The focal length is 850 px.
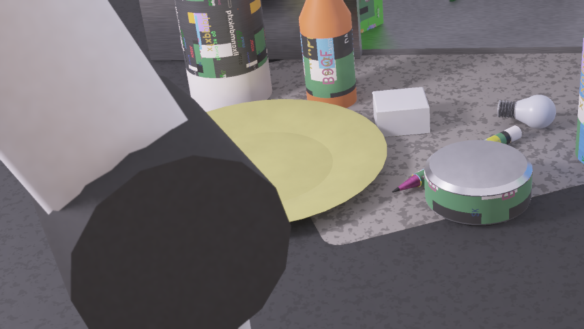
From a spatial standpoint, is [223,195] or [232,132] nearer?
[223,195]

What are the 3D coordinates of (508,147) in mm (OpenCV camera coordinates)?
(178, -14, 702)

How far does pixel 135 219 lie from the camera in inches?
12.99

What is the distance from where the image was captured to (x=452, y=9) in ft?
3.49

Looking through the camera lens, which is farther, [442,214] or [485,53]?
[485,53]

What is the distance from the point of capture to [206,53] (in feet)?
2.82

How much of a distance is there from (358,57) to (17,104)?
0.69m

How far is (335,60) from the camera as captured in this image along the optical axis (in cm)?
84.3

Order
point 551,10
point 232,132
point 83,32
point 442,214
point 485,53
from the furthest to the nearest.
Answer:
point 551,10 > point 485,53 > point 232,132 > point 442,214 > point 83,32

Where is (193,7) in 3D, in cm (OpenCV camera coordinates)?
(-9.6, -15.4, 83.9)

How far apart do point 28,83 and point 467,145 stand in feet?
1.55

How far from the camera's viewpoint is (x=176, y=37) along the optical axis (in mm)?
1009

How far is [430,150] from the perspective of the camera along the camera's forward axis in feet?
2.56

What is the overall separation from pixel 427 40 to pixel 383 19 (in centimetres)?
9.3

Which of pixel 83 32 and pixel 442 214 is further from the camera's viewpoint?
pixel 442 214

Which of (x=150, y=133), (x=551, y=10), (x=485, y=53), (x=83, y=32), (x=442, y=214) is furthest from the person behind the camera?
(x=551, y=10)

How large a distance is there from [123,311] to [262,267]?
62 millimetres

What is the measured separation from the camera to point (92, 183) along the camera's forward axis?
0.33 m

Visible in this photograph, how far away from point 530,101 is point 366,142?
0.16m

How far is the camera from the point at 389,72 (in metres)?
0.94

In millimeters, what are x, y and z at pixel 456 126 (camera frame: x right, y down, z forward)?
(157, -36, 816)

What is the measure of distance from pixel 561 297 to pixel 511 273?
4.1 cm

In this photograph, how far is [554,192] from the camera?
0.70 metres
